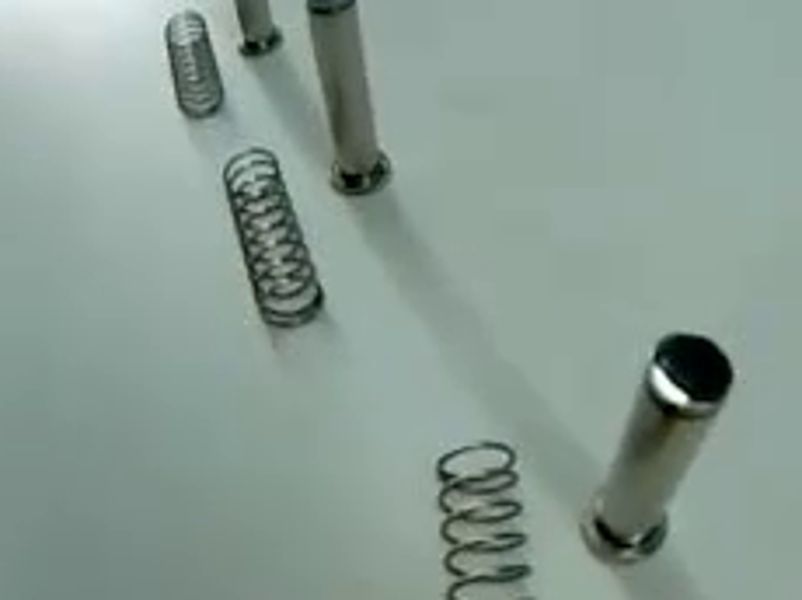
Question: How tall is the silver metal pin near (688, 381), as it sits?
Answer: 5.9 cm.

